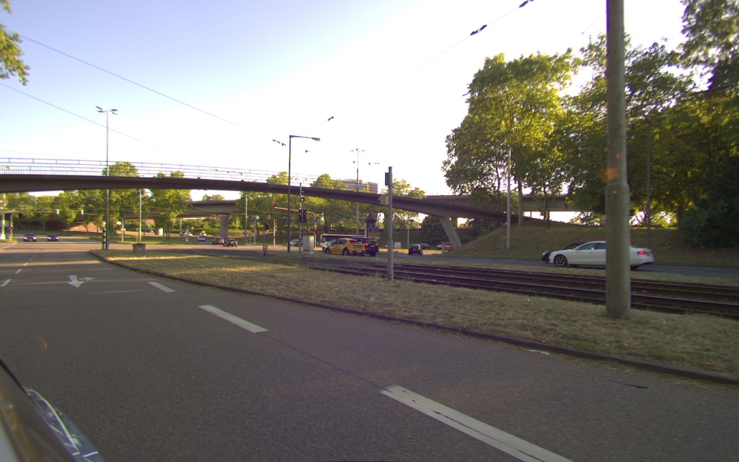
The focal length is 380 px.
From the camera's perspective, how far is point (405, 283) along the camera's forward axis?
9.65 metres

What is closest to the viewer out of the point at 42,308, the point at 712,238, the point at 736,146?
the point at 42,308

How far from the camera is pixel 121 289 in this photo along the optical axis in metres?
10.9

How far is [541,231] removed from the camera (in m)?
38.8

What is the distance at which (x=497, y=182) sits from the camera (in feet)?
195

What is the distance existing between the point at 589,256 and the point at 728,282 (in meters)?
8.87

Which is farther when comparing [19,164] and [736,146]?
[19,164]

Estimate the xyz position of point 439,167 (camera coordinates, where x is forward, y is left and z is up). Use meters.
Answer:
(60.01, -11.85, 9.47)

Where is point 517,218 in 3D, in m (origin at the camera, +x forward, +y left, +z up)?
(50.45, -20.24, 1.44)

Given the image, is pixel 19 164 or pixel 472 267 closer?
pixel 472 267

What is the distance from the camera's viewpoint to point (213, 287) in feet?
35.7

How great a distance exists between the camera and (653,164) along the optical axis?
31.3 metres

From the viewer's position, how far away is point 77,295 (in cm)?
965

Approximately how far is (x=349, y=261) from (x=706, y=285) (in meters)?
14.4

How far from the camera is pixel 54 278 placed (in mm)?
14438

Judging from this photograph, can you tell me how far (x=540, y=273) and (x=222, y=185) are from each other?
30801mm

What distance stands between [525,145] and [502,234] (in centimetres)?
989

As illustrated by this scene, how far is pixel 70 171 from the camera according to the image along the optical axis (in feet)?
113

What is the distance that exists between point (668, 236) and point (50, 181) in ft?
162

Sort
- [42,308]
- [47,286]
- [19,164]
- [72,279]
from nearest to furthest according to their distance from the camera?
1. [42,308]
2. [47,286]
3. [72,279]
4. [19,164]

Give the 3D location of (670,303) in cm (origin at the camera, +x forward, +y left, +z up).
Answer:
(711, -568, -133)

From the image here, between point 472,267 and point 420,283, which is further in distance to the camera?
point 472,267

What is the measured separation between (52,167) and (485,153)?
135 feet
